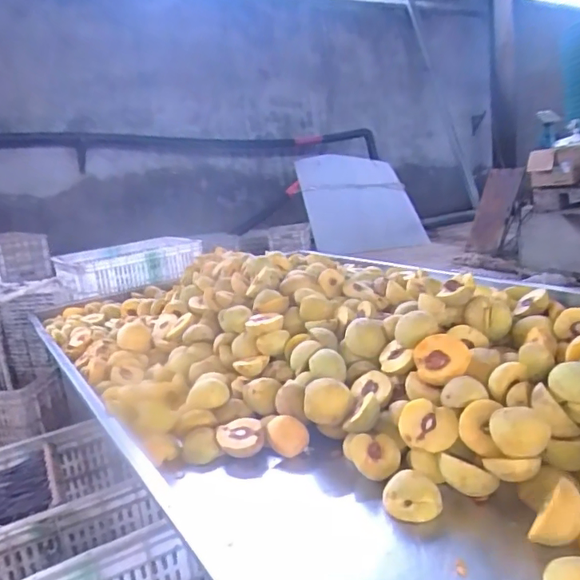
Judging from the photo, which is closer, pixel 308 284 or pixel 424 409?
pixel 424 409

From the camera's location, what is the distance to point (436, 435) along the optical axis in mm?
666

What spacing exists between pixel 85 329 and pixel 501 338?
3.164 ft

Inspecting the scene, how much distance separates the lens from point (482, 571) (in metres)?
0.533

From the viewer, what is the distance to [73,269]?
1767mm

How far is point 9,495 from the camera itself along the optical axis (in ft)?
3.180

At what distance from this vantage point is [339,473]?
0.722 meters

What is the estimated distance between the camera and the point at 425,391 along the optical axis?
0.745 metres

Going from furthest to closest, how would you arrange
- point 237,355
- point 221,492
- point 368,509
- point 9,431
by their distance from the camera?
point 9,431 > point 237,355 > point 221,492 > point 368,509

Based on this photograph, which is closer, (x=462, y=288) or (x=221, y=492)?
(x=221, y=492)

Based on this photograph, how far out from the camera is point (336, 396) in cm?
78.2

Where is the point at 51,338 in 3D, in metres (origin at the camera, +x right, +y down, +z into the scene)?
(-0.574, 0.116, 1.278)

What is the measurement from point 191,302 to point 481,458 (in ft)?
2.472

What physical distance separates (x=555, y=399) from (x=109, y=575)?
0.686 metres

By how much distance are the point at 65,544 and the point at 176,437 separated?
32.6 centimetres

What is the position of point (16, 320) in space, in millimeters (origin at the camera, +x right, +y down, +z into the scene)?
(-894, 101, 1735)

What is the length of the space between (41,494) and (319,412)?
56.9 cm

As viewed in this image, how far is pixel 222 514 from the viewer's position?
0.643 metres

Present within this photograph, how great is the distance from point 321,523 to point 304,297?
477 mm

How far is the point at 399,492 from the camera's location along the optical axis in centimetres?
62.8

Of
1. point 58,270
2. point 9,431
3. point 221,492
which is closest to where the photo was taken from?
point 221,492

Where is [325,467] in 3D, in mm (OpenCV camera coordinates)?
(50, 248, 740)

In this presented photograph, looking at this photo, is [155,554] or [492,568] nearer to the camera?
[492,568]
